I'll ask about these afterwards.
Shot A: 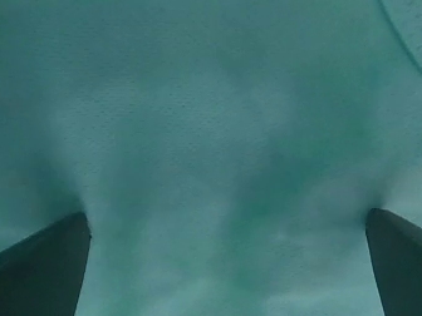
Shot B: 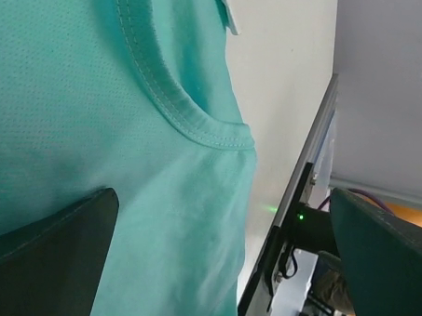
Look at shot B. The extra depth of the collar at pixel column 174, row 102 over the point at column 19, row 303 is 8.8 cm.
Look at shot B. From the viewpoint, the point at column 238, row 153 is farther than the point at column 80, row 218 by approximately 13.1 cm.
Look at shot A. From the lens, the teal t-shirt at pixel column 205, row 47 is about 12.4 cm away.
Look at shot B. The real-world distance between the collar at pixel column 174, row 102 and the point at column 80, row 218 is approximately 7.4 cm.
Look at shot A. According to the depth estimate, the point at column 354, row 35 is 12.7 cm from the camera.
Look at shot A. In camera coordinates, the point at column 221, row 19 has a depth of 12.2 cm.
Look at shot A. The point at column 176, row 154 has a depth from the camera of 13.9 cm.
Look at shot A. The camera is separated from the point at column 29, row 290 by 10.8 cm.
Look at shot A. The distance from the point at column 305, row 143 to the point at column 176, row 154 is 3.7 cm.
